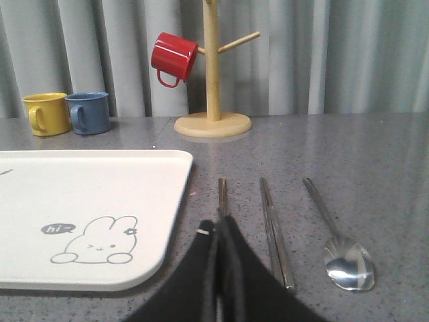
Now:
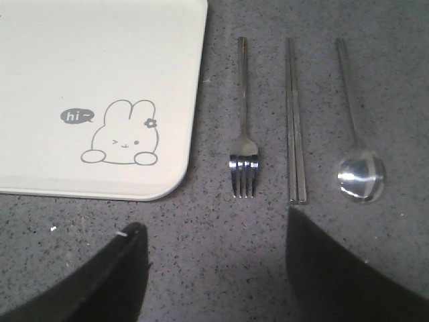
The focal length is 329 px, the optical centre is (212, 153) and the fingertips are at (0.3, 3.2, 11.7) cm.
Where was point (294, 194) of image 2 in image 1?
[280, 281]
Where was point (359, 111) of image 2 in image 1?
[335, 220]
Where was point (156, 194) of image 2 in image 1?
[123, 286]
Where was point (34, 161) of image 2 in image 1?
[0, 263]
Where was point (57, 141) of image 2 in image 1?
[30, 247]
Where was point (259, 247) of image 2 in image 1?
out of view
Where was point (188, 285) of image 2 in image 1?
out of view
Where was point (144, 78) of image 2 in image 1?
[130, 202]
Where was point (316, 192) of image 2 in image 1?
[305, 283]
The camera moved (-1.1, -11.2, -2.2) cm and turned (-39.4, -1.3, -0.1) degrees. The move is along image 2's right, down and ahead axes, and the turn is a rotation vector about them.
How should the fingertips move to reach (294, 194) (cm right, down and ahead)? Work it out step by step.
Match in image 1: (280, 281)
Lens distortion: small
Without the rotation = (280, 281) rotated by (39.4, 1.3, 0.1) degrees = (287, 45)
Shift in y = 45 − 194 = -149 px
Pixels from centre = 45 − 153 = -108 px
Depth = (focal length × move down − pixels from centre × move ahead) ÷ shift = (329 × (-11.2) − (-108) × (-2.2)) ÷ (-149) = (-3684.8 − 237.6) ÷ (-149) = -3922.4 ÷ (-149) = 26.3 cm
Right of the camera = (x − centre x) × depth ÷ focal length = (294 − 212) × 26.3 ÷ 329 = 6.6 cm
Down from the camera = (y − centre y) × depth ÷ focal length = (194 − 153) × 26.3 ÷ 329 = 3.3 cm
From the fingertips = (right, down, depth) − fingertips = (6.6, 3.3, 26.3) − (0.3, 3.2, 11.7) = (6.3, 0.1, 14.6) cm
Between the fingers? no
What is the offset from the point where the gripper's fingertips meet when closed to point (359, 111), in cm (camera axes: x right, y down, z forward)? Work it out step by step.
Match in image 1: (335, 220)
Lens distortion: small
Without the rotation = (335, 220) rotated by (39.4, 1.3, 0.1) degrees = (358, -21)
Shift in y = -21 − 111 = -132 px
Pixels from centre = -21 − 153 = -174 px
Depth = (focal length × move down − pixels from centre × move ahead) ÷ shift = (329 × (-11.2) − (-174) × (-2.2)) ÷ (-132) = (-3684.8 − 382.8) ÷ (-132) = -4067.6 ÷ (-132) = 30.8 cm
Right of the camera ≈ 13.6 cm
Down from the camera ≈ -3.9 cm
From the fingertips = (right, down, depth) − fingertips = (13.6, -3.9, 30.8) − (0.3, 3.2, 11.7) = (13.3, -7.1, 19.1) cm
Between the fingers? no
